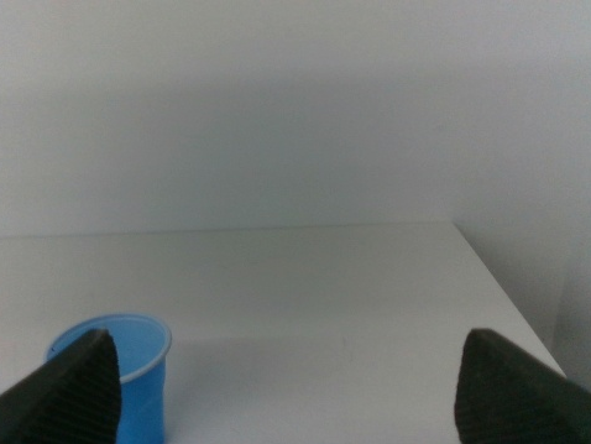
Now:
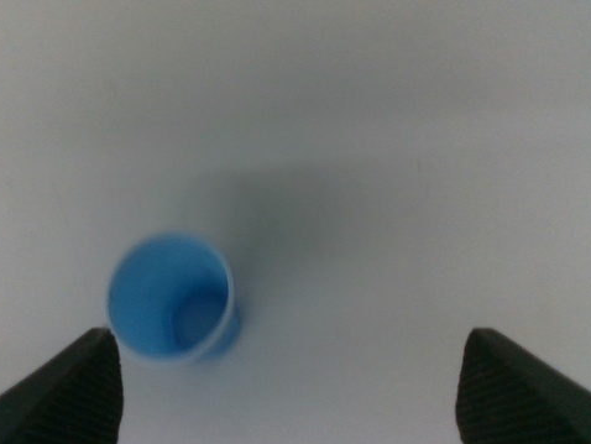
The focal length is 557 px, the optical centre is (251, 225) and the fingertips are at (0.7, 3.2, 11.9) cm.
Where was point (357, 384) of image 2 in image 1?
out of view
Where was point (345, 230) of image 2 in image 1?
[278, 379]
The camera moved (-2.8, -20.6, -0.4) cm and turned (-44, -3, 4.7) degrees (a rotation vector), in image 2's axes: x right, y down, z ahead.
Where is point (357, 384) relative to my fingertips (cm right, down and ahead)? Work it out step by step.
Match in image 1: out of view, so can't triangulate
Depth by eye ≈ 33.9 cm
Right of the camera = (x - centre x) * depth / focal length = (357 - 251) * 33.9 / 557 = 6.5 cm
Down from the camera = (y - centre y) * depth / focal length = (384 - 225) * 33.9 / 557 = 9.7 cm
Offset = (right, down, depth) - fingertips = (6.5, 9.7, 33.9) - (0.7, 3.2, 11.9) = (5.8, 6.5, 22.0) cm
Between the fingers? no
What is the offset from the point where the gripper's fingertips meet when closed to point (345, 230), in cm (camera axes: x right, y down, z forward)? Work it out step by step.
Match in image 1: (278, 379)
Lens distortion: small
Corrected for the turn = (278, 379) rotated by (44, 3, -4.7) degrees = (307, -83)
Shift in y = -83 - 230 = -313 px
Pixels from centre = -83 - 225 = -308 px
Depth = (focal length * move down - pixels from centre * move ahead) / shift = (557 * (-20.6) - (-308) * (-0.4)) / (-313) = (-11474.2 - 123.2) / (-313) = -11597.4 / (-313) = 37.1 cm
Right of the camera = (x - centre x) * depth / focal length = (345 - 251) * 37.1 / 557 = 6.3 cm
Down from the camera = (y - centre y) * depth / focal length = (230 - 225) * 37.1 / 557 = 0.3 cm
Offset = (right, down, depth) - fingertips = (6.3, 0.3, 37.1) - (0.7, 3.2, 11.9) = (5.6, -2.9, 25.2) cm
Between the fingers? no
